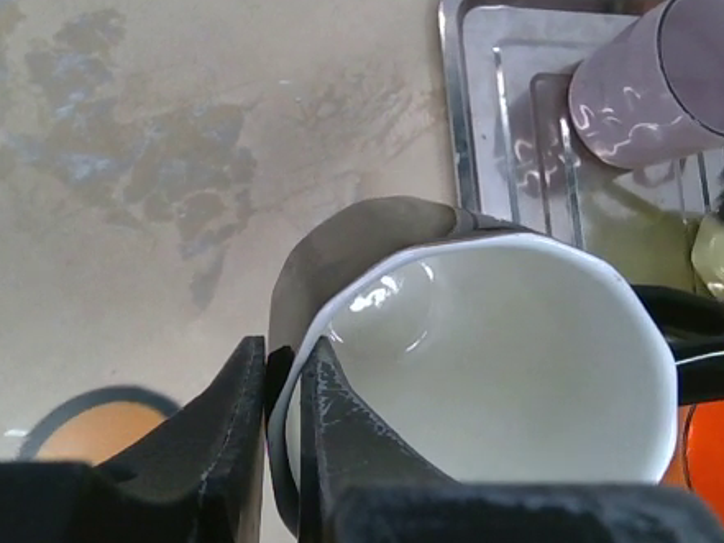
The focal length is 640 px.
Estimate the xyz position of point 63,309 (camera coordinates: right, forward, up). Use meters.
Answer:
(-0.153, 0.318, -0.019)

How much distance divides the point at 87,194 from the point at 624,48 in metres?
0.31

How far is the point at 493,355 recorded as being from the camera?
7.42 inches

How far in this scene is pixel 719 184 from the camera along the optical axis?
460 mm

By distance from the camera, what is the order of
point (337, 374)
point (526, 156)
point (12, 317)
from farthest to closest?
1. point (526, 156)
2. point (12, 317)
3. point (337, 374)

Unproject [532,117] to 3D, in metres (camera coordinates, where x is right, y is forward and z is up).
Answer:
(0.110, 0.415, 0.100)

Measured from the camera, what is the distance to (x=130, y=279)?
0.33 m

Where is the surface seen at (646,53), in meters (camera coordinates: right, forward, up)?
(0.153, 0.347, 0.118)

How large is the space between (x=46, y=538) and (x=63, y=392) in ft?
1.04

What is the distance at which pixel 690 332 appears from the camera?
167mm

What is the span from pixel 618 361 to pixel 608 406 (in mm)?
13

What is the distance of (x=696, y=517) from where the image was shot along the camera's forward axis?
34mm

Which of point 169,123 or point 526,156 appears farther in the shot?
point 526,156

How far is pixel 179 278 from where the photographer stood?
0.34 m

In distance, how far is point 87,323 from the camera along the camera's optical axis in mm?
322

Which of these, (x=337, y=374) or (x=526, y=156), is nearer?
(x=337, y=374)

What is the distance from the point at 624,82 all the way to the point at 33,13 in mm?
329

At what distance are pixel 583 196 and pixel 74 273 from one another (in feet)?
1.03

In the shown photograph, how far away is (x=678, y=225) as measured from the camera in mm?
445

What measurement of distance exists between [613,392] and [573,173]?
0.30 metres

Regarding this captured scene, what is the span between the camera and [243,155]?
1.163 feet

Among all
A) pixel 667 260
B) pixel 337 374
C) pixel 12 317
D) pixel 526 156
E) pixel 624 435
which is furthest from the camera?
pixel 667 260

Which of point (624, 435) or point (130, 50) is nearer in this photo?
point (624, 435)
